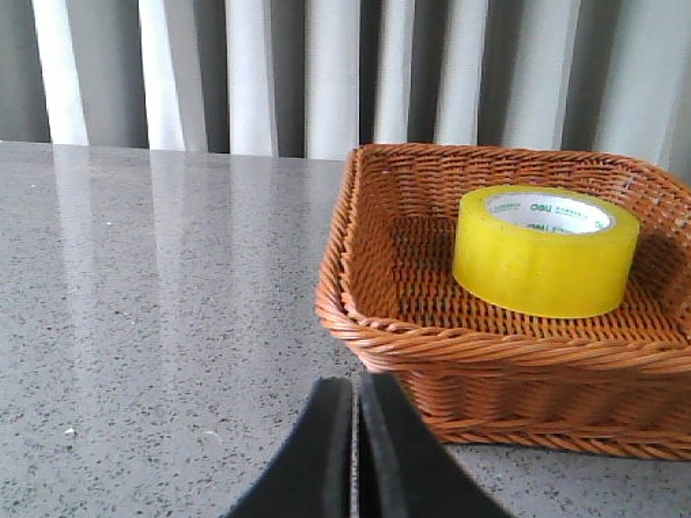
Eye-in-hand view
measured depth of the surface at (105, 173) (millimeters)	698
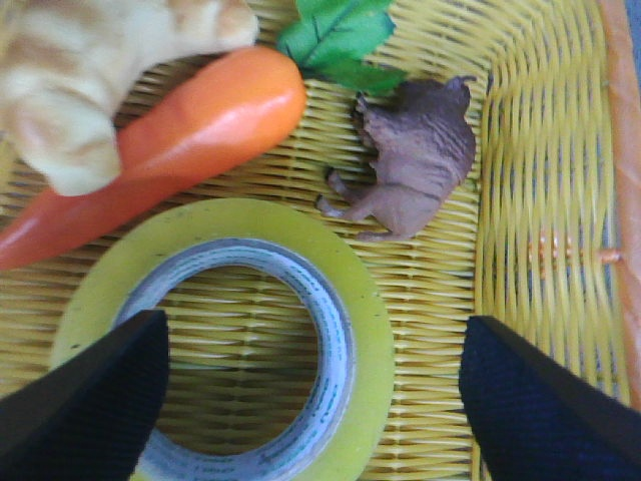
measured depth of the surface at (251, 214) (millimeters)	170
